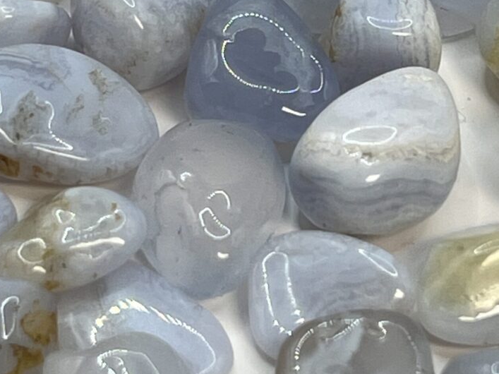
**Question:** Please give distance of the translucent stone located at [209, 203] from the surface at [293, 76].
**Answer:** 0.022 meters

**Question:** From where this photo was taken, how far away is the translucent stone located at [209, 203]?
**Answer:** 0.225 meters

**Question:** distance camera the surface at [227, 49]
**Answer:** 0.235 meters

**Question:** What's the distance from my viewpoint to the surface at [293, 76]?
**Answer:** 0.234 meters

